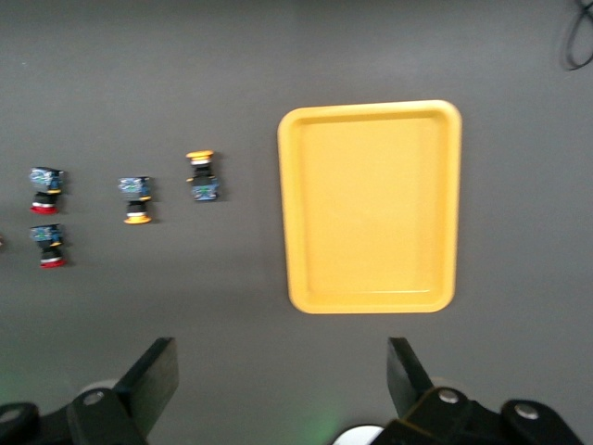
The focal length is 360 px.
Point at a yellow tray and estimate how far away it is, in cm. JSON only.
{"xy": [371, 109], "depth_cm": 52.1}
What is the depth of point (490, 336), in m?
0.615
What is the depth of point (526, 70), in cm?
51.5
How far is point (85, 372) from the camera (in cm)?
72.4
